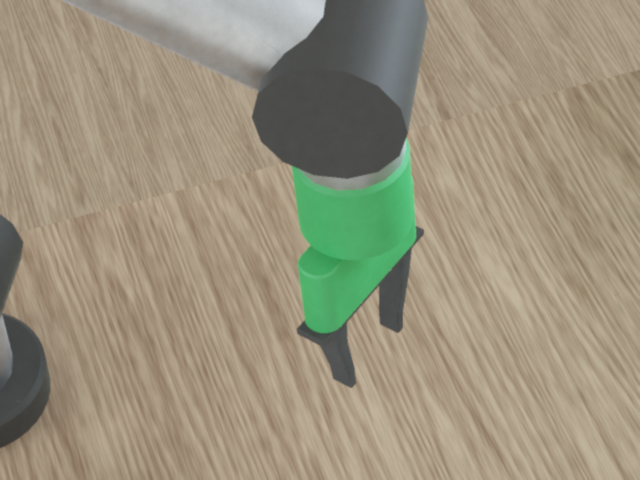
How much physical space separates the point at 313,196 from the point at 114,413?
351mm

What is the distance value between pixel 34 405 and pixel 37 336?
0.060m

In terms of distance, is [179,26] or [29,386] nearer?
[179,26]

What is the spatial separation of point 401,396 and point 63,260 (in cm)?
30.7

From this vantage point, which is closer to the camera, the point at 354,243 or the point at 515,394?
the point at 354,243

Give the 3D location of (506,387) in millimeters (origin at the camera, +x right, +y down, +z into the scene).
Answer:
(145, 114, 1335)

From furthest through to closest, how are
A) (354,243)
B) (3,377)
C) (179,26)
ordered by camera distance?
(3,377), (354,243), (179,26)

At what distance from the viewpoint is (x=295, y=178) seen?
106.1 cm

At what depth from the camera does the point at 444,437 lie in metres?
1.306

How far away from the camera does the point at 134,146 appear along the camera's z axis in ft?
8.228

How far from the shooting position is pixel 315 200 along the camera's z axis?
1053mm

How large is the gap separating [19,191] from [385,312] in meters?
1.334

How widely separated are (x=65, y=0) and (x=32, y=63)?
5.541 ft

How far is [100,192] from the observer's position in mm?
2451

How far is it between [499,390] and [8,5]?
1585 mm

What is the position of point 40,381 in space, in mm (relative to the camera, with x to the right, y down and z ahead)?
(-212, 107, 1304)

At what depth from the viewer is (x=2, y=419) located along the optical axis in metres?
1.281

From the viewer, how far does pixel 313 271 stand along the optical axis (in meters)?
1.083

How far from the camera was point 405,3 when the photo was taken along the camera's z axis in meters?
1.002

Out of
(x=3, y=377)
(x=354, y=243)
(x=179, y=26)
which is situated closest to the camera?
(x=179, y=26)

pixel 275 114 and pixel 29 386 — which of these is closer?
pixel 275 114

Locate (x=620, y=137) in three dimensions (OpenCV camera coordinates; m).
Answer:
(0.262, -0.089, 1.503)

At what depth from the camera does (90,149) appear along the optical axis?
8.219 feet
